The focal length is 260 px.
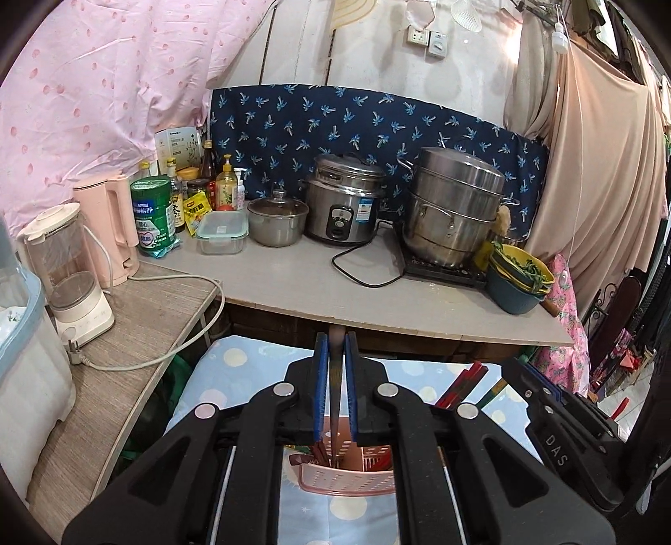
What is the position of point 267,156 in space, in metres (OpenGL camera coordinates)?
(-0.284, 0.474, -0.960)

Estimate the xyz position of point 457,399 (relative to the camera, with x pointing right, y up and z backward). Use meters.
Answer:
(0.122, -0.129, -0.218)

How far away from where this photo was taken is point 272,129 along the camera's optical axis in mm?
884

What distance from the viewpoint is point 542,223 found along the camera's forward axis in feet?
2.643

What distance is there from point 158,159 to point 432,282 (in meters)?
1.013

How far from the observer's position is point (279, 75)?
0.834 metres

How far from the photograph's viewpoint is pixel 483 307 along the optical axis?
653 millimetres

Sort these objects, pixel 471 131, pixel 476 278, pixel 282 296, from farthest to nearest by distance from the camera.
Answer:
1. pixel 471 131
2. pixel 476 278
3. pixel 282 296

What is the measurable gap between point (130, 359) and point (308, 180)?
26.55 inches

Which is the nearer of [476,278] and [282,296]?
[282,296]

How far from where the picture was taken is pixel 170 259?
1.989 feet

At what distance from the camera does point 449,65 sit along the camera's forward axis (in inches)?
29.65

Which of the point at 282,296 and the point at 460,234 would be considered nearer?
the point at 282,296

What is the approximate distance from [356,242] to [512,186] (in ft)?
2.311

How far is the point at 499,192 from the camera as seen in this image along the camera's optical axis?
595mm

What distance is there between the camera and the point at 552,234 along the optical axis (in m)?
0.811

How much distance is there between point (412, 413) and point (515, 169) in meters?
1.124

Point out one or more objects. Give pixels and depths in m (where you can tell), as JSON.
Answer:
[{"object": "brown chopstick", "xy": [336, 377]}, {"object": "blue dotted cloth", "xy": [235, 377], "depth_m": 0.404}, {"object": "bench", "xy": [319, 285], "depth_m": 0.623}, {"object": "pink basket", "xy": [348, 482], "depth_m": 0.217}]
